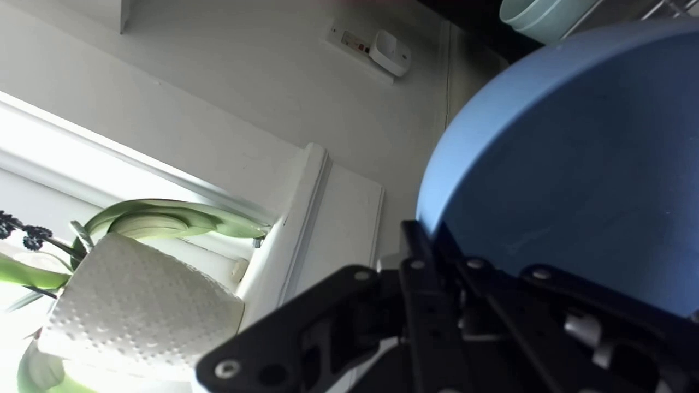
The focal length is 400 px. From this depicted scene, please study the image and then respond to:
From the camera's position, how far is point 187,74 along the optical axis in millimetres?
415

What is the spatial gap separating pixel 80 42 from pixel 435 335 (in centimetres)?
41.4

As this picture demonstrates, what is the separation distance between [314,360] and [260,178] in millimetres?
288

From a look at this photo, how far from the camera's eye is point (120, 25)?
15.61 inches

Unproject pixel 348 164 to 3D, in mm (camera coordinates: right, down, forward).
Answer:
(-4, -39, 454)

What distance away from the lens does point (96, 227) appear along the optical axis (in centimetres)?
28.8

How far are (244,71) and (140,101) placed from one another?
5.22 inches

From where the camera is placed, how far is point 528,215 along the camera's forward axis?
193mm

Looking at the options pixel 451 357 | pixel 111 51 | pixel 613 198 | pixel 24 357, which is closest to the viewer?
pixel 451 357

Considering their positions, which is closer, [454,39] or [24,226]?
[24,226]

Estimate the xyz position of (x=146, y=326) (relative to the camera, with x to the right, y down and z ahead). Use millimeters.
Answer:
(-130, 81, 254)

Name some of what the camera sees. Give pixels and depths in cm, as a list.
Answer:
- bowl (578, 174): 18.4 cm

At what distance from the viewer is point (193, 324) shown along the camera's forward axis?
267 mm

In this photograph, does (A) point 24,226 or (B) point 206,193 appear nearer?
(A) point 24,226

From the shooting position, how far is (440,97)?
611 mm

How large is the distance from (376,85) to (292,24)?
0.140 m

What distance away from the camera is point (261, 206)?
1.168ft

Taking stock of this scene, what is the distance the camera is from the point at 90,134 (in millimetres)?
324
